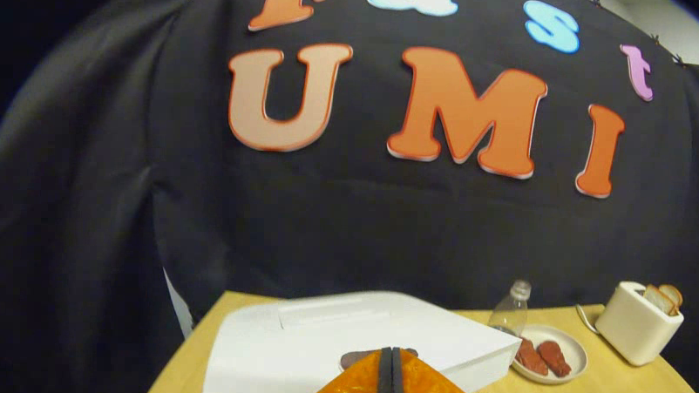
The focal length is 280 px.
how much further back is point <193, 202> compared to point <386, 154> 17.6 centimeters
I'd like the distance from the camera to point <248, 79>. 61.0 centimeters
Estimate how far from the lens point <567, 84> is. 49.3 centimeters
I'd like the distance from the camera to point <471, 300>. 63.4 centimeters
